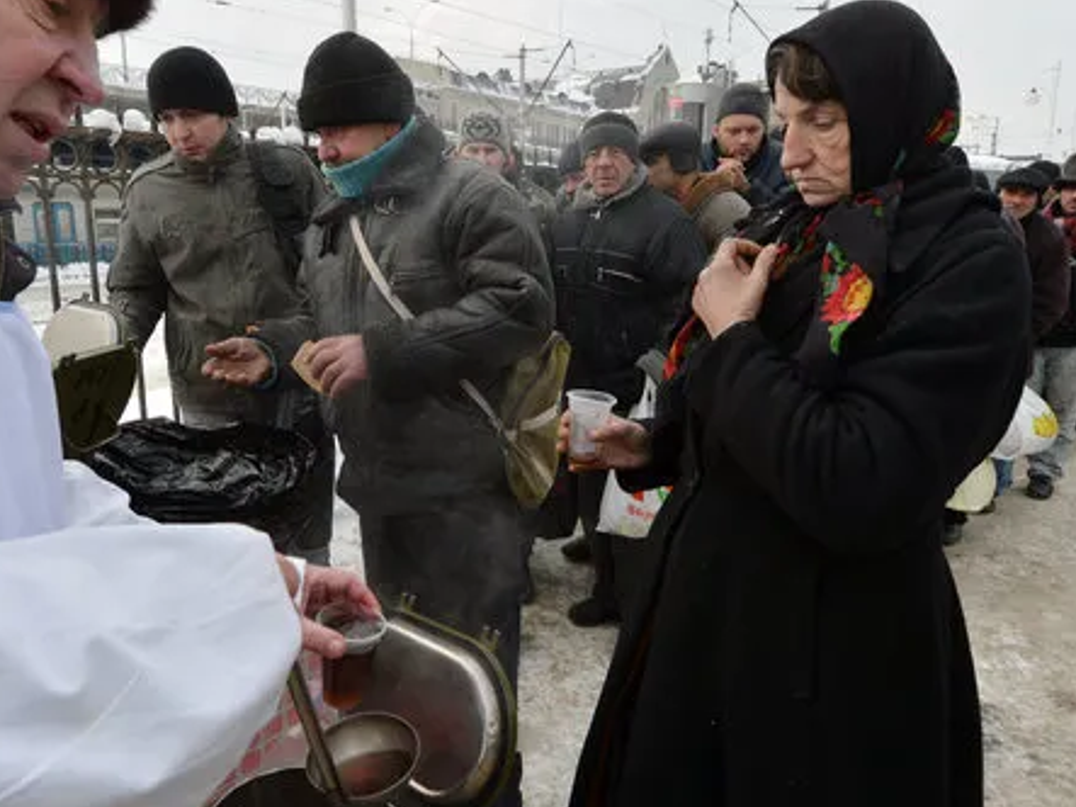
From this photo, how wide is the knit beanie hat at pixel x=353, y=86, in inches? approx. 7.2 in
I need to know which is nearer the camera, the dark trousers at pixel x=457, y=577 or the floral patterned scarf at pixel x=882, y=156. the floral patterned scarf
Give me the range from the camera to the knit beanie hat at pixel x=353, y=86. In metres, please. approx. 1.704 m
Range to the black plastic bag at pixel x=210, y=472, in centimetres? approx. 185.3 cm
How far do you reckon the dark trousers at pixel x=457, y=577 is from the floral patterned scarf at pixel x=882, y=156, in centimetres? approx. 106.2 cm
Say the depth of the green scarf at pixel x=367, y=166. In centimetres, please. approx. 174.3 cm
